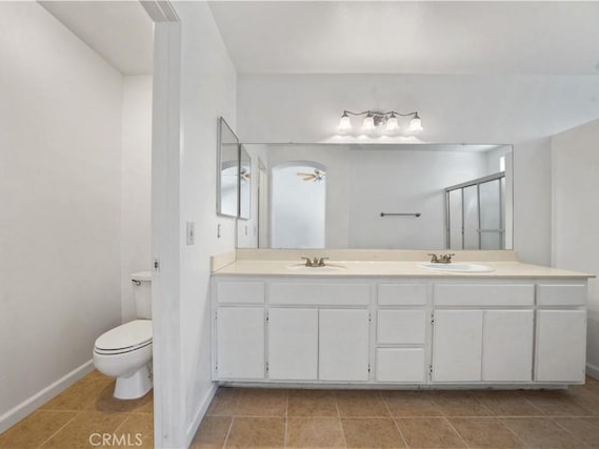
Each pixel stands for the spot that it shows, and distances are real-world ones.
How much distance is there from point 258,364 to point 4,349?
1.38m

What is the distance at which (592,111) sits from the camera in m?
2.46

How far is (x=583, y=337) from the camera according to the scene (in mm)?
1816

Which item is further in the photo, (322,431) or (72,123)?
(72,123)

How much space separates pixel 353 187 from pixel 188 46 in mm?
1544

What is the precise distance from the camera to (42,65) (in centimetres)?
176

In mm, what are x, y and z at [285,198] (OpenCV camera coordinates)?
(-118, -224, 2442)

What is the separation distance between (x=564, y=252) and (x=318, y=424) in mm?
2310

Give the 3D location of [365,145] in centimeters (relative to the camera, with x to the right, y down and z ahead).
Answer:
(56, -67, 245)

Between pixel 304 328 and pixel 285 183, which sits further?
pixel 285 183

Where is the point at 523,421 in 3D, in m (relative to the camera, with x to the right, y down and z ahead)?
(1.29, 1.13, 1.66)

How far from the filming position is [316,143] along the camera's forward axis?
2468 millimetres

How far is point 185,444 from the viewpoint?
4.55ft

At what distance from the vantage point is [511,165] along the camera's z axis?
2.44 metres

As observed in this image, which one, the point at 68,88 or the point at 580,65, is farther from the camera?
the point at 580,65

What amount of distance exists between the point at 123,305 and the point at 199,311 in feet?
4.00

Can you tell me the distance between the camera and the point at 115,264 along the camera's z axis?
7.72 ft

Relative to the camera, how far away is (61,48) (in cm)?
188

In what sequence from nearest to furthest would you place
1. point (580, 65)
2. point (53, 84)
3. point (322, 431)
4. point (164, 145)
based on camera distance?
point (164, 145) < point (322, 431) < point (53, 84) < point (580, 65)

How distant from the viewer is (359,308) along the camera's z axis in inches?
71.3

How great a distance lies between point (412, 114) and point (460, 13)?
30.8 inches

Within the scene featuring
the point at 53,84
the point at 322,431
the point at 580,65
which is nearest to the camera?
the point at 322,431

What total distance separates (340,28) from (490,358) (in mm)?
2330
